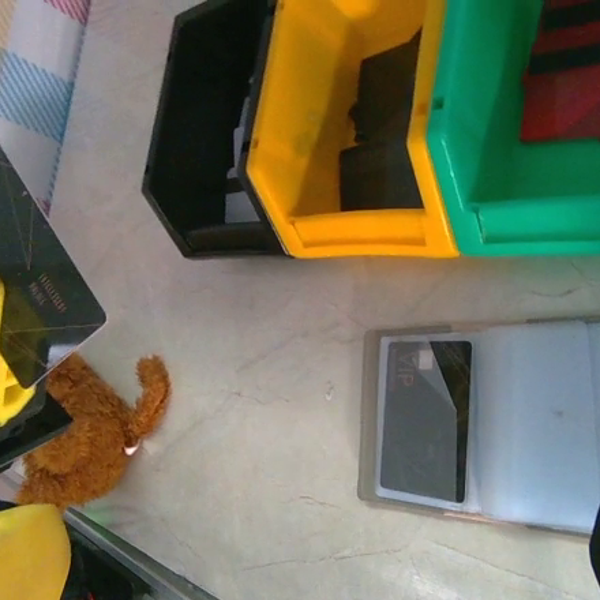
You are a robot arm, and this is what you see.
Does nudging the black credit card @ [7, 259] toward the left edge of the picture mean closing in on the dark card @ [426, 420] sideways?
No.

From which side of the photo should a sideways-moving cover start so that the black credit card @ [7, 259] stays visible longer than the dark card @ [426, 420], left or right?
Right.

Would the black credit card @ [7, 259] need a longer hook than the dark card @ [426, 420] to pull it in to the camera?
No.

